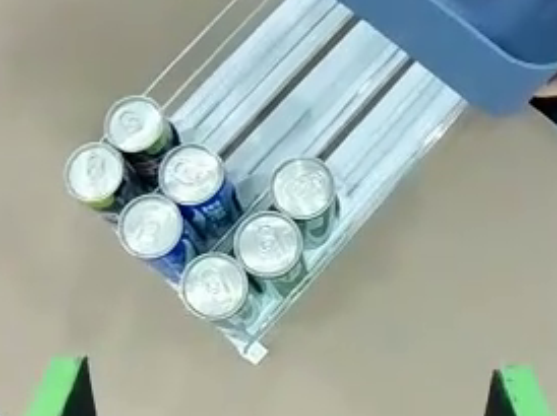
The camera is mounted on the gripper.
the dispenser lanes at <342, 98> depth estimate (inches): 29
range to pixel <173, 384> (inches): 27
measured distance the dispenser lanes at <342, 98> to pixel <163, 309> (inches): 11
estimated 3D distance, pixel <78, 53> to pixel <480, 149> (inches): 17
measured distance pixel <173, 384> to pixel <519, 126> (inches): 17
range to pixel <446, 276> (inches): 27
